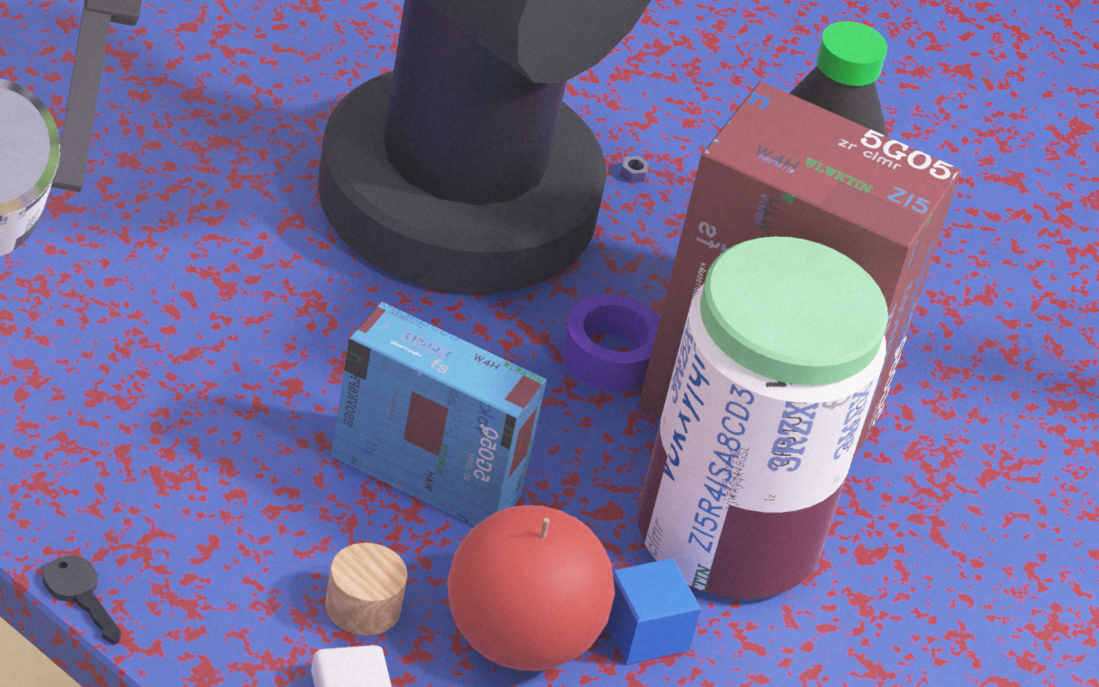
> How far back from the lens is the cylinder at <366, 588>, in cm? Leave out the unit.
129
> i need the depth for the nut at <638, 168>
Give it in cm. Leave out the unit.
155
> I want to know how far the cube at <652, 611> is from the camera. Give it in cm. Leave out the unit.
129
